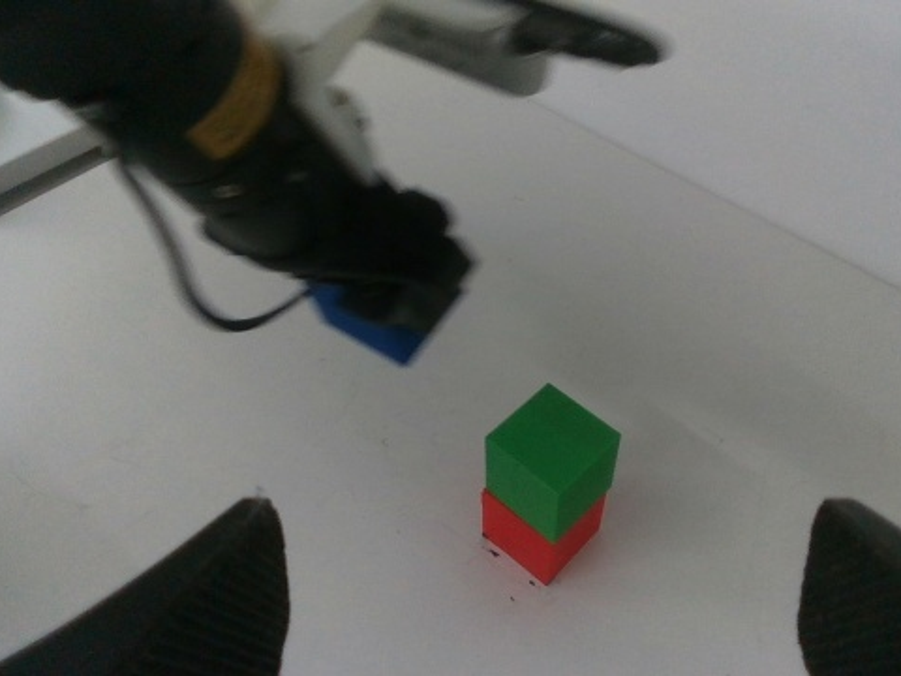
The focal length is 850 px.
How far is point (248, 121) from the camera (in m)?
0.24
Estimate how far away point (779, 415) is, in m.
0.56
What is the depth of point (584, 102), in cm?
74.8
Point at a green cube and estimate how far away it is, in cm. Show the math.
Location: (550, 447)
Edges: (506, 504), (594, 416)
Span in the image = √((594 − 506)² + (504 − 416)²) = 124 px
Real span ≈ 6.6 cm
Depth = focal length × real span / span in the image = 850 × 6.6 / 124 = 45.2 cm
